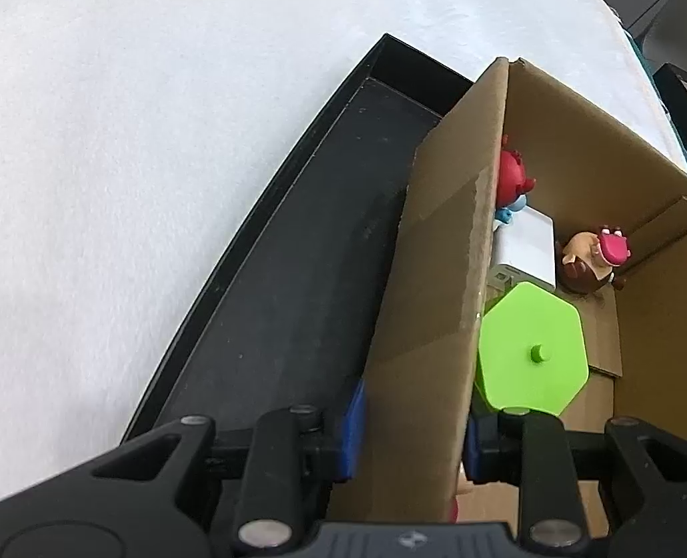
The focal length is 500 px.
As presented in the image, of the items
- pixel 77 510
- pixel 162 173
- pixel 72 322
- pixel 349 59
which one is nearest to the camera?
pixel 77 510

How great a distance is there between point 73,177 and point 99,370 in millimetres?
95

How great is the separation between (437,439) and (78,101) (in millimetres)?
242

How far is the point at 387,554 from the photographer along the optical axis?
55 millimetres

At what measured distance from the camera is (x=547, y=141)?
0.22 metres

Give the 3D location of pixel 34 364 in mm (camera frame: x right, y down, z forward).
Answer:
(-131, 35, 178)

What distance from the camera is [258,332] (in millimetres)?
214

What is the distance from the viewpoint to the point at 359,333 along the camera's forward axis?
230 mm

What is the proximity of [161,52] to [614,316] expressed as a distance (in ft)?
1.04

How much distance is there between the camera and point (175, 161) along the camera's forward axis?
0.777 ft

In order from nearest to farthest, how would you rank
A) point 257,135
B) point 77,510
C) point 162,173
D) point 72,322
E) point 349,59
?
point 77,510 → point 72,322 → point 162,173 → point 257,135 → point 349,59

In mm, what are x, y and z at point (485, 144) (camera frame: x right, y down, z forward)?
(48, -46, 160)

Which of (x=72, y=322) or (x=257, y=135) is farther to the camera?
(x=257, y=135)

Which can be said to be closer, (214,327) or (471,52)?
(214,327)

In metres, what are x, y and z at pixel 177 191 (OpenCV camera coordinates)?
(-0.081, -0.042, 0.231)

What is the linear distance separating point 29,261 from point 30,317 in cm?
2.6

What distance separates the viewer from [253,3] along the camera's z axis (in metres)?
0.30

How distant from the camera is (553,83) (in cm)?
19.6

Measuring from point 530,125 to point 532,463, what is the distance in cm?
18.4

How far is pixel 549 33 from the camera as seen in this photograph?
414 mm

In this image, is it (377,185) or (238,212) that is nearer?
(238,212)

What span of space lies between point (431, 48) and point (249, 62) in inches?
5.73

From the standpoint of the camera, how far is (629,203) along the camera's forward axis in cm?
23.9
